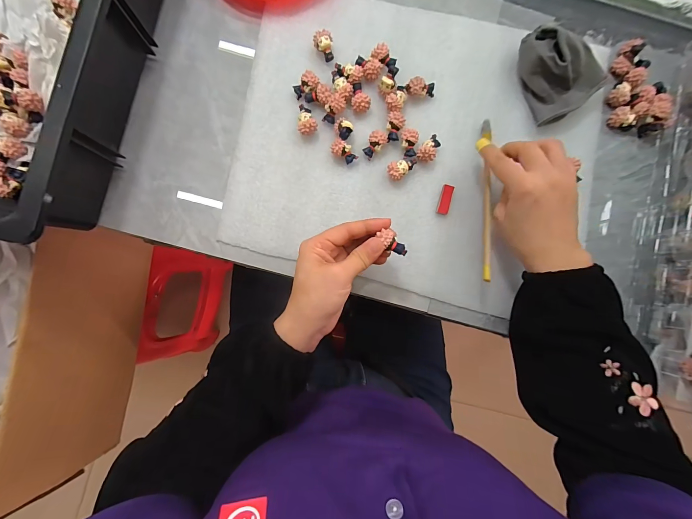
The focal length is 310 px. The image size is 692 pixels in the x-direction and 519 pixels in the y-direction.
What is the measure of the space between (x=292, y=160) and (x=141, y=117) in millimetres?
175

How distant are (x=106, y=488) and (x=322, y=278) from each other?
0.238 metres

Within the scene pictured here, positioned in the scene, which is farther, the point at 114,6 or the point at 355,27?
the point at 355,27

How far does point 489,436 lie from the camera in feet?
1.799

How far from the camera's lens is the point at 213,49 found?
1.159 ft

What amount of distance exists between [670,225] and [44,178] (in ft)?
1.999

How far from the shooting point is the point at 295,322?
25.5cm

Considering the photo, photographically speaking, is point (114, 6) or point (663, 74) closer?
point (114, 6)

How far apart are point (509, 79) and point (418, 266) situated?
0.819 ft

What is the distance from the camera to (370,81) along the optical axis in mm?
354

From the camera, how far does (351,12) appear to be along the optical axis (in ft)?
1.179

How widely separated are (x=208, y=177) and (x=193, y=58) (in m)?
0.141

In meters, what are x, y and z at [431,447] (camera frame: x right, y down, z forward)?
(0.071, 0.156, 0.255)

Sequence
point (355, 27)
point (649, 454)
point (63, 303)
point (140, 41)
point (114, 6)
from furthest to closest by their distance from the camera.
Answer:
point (63, 303) > point (355, 27) > point (140, 41) > point (114, 6) > point (649, 454)

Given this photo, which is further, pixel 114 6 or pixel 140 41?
pixel 140 41

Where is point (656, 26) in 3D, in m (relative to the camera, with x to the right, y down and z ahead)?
(0.393, -0.296, 0.391)

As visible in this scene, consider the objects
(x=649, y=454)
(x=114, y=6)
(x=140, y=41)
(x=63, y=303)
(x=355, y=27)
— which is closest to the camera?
(x=649, y=454)

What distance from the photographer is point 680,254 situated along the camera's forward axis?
32.8cm

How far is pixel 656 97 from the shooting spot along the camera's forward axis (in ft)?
1.198

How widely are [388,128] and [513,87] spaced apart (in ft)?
0.535

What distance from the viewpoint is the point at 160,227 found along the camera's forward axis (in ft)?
1.091

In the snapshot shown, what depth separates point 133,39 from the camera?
1.033 feet

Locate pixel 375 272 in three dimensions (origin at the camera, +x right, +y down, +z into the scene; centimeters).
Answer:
(3.2, 1.4, 34.0)
